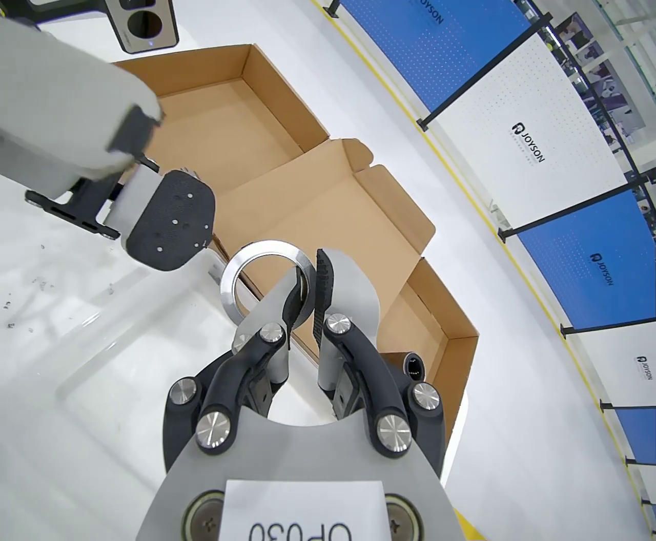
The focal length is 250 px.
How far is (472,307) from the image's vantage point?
183.0cm

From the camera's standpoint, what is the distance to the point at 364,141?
5.841 feet

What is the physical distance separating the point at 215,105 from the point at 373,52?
268.7 cm

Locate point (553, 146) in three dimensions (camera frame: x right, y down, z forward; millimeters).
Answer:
(2084, -1012, 1906)

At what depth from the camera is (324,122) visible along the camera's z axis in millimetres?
1622

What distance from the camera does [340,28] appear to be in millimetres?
2142

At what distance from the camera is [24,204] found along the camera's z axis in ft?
0.84

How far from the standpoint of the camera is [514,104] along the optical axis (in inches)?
75.23

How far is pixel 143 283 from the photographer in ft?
0.95

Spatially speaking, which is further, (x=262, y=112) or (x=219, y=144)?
(x=262, y=112)

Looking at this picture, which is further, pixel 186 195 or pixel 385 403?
pixel 186 195

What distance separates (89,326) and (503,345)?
2470mm

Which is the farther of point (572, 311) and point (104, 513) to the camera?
point (572, 311)

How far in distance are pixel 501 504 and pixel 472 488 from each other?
341 millimetres

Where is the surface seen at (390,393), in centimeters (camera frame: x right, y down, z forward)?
(2.1, 3.4, 6.4)

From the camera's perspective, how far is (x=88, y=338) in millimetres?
251

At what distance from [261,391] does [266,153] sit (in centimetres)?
43.0
